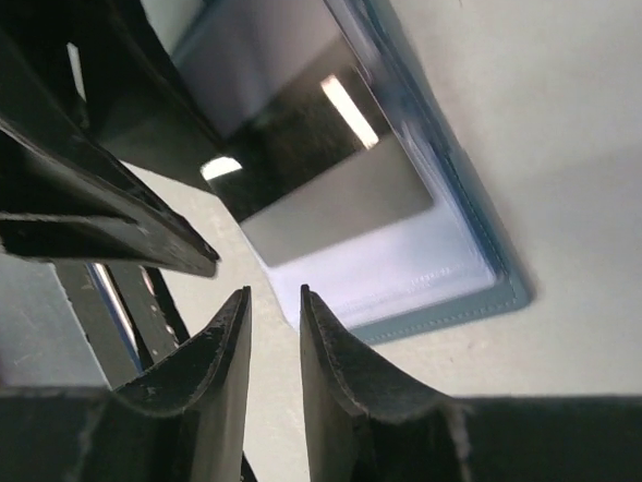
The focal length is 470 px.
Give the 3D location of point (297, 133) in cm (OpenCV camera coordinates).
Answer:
(-0.9, -4.1, 17.8)

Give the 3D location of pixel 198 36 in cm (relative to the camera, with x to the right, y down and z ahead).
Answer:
(-5.0, -8.3, 18.7)

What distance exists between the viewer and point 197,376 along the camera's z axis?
0.259ft

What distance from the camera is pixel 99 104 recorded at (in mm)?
190

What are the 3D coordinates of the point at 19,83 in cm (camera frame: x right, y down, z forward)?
(-8.6, -4.5, 12.6)

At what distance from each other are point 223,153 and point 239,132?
0.013 meters

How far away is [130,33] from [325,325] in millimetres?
131

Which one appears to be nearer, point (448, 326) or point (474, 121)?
point (474, 121)

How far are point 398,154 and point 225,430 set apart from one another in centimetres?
11.5

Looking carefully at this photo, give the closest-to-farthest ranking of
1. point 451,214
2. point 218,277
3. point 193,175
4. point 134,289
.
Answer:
point 451,214 < point 193,175 < point 218,277 < point 134,289

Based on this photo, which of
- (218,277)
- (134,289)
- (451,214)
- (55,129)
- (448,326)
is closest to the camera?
(55,129)

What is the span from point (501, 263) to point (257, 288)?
0.119 meters

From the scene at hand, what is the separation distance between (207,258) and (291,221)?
4.0cm

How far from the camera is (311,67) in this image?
0.548 feet

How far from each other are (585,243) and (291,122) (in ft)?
0.347

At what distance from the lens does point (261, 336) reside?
248 mm

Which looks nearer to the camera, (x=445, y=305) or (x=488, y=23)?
(x=488, y=23)

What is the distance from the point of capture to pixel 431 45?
15.2 cm

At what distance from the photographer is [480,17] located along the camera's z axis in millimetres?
142

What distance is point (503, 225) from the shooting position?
159mm

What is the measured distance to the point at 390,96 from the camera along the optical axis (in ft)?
0.523

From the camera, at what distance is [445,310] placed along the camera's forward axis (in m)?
0.171

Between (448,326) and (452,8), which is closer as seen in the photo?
(452,8)
